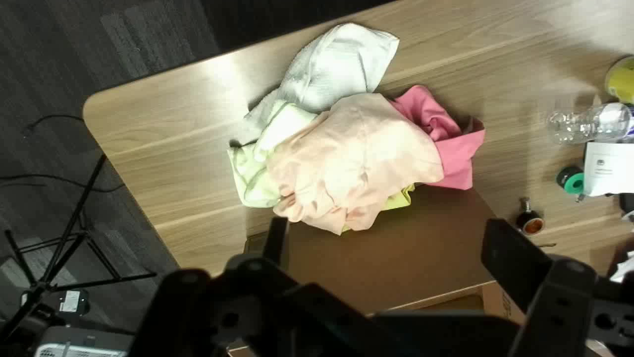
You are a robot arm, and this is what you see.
Operator: I want the one farther from the camera, the surface at <575, 290> or the plastic bottle located at <590, 124>.
Robot: The farther one is the plastic bottle located at <590, 124>.
Operator: How far is the peach garment located at <356, 153> located from the plastic bottle located at <590, 124>? Roughly is fine.
Robot: About 428 millimetres.
Operator: Measured from the camera, is the surface at <346, 206> farther than the surface at <59, 262>? Answer yes or no.
Robot: no
Operator: Tell me the distance from the camera to the peach garment located at <356, 153>. Roughly is fine.
Robot: Somewhere near 569 millimetres.
Operator: Estimate how far the surface at <157, 136> lies from the surface at <533, 209> in the physical scene. Roughly is fine.
Robot: I'd say 771 millimetres.
Operator: How much distance lies between the surface at <12, 155> and the surface at <204, 29>, point to point? Roughly is fine.
Robot: approx 942 millimetres
